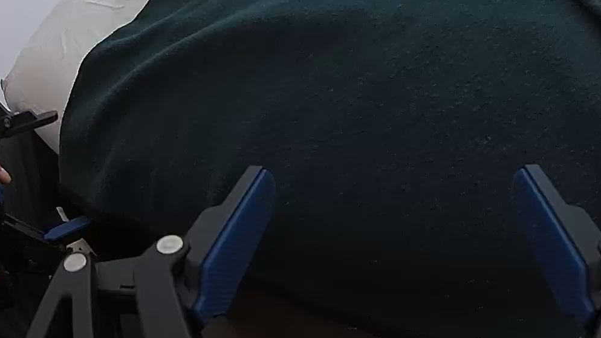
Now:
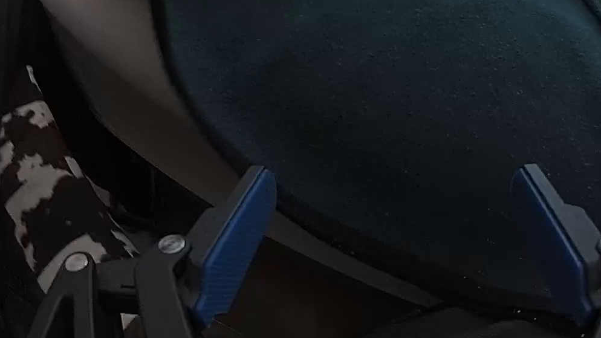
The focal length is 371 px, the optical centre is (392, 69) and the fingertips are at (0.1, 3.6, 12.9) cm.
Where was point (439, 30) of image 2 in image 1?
[384, 94]
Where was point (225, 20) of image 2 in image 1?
[184, 144]
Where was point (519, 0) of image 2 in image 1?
[476, 22]
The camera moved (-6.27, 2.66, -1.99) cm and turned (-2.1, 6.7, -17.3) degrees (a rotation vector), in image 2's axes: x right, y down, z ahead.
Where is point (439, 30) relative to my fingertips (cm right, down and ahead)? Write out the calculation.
In image 1: (384, 94)
Lens distortion: small
Without the rotation = (384, 94) rotated by (2.1, -6.7, 17.3) degrees = (336, 71)
Disparity in x = 336 - 439 = -103 px
Pixels from centre = 336 - 392 = -56 px
Depth = (focal length * move right - pixels from centre * move ahead) / disparity = (371 * (-6.27) - (-56) * (-1.99)) / (-103) = (-2326.17 - 111.44) / (-103) = -2437.61 / (-103) = 23.7 cm
Right of the camera = (x - centre x) * depth / focal length = (439 - 392) * 23.7 / 371 = 3.0 cm
Down from the camera = (y - centre y) * depth / focal length = (30 - 69) * 23.7 / 371 = -2.5 cm
From the fingertips = (right, down, depth) - fingertips = (3.0, -2.5, 23.7) - (0.1, 3.6, 12.9) = (2.9, -6.1, 10.8) cm
Would closing now pinch that exact spot? no
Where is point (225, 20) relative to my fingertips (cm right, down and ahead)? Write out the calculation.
In image 1: (184, 144)
Lens distortion: too large to triangulate
Depth ~ 21.5 cm
Right of the camera ~ -10.5 cm
Down from the camera ~ -3.1 cm
From the fingertips = (right, down, depth) - fingertips = (-10.5, -3.1, 21.5) - (0.1, 3.6, 12.9) = (-10.6, -6.7, 8.6) cm
Would closing now pinch that exact spot? no
